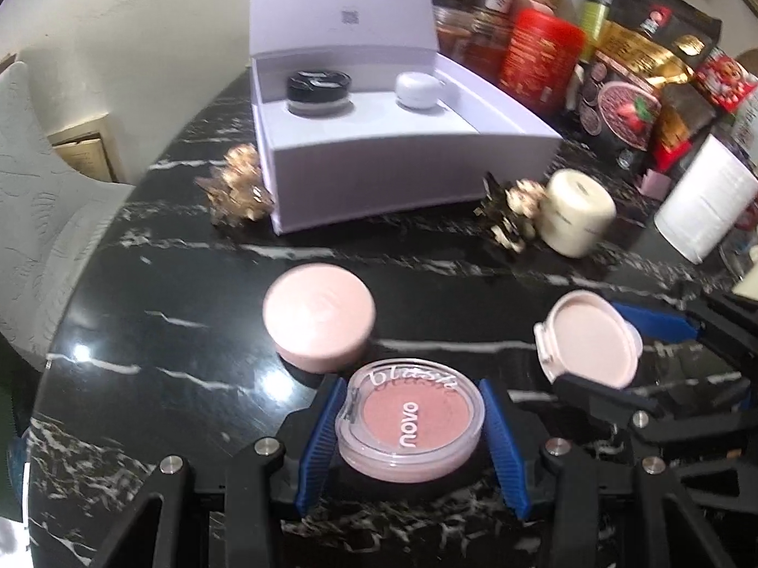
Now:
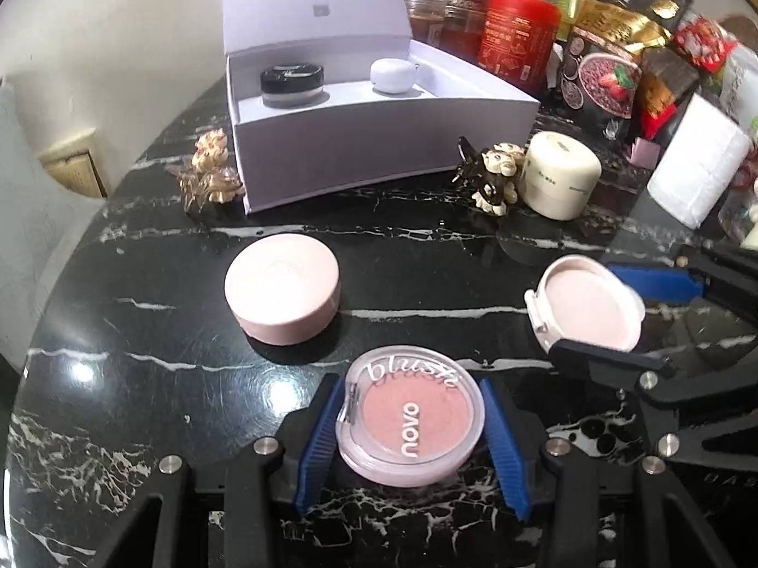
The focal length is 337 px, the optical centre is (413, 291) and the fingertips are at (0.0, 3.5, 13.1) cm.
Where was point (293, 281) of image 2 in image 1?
[329, 313]
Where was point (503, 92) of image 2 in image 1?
[526, 123]
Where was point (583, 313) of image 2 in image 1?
[587, 347]
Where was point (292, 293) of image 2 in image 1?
[330, 327]
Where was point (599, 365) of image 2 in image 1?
[598, 401]
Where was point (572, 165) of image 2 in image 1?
[589, 208]
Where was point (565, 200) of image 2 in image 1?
[579, 240]
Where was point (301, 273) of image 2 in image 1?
[337, 305]
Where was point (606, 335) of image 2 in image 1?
[606, 370]
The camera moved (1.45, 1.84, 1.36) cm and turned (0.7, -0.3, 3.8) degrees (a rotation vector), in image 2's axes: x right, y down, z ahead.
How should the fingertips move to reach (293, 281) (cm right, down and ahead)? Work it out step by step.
In image 1: (329, 313)
Lens distortion: small
Corrected for the turn = (329, 313) rotated by (-0.7, 0.3, -3.8) degrees = (333, 323)
Parallax in y = 323 − 281 = 42 px
Pixels from centre = 323 − 291 = 32 px
Depth = (focal length × move down − pixels from centre × move ahead) / parallax = (337 × 1.84 − 32 × 1.36) / 42 = (620.08 − 43.52) / 42 = 576.56 / 42 = 13.7 cm
Right of the camera ≈ -5.1 cm
Down from the camera ≈ -0.4 cm
From the fingertips = (right, down, depth) − fingertips = (-5.1, -0.4, 13.7) − (0.0, 3.5, 13.1) = (-5.1, -3.9, 0.6) cm
If I closed now, would that point be between the fingertips? no
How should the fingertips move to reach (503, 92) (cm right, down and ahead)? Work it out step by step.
In image 1: (526, 123)
Lens distortion: too large to triangulate
Estimated depth ≈ 24.8 cm
Right of the camera ≈ 7.8 cm
Down from the camera ≈ -17.4 cm
From the fingertips = (right, down, depth) − fingertips = (7.8, -17.4, 24.8) − (0.0, 3.5, 13.1) = (7.8, -20.9, 11.7) cm
If I closed now, would that point be between the fingertips? no
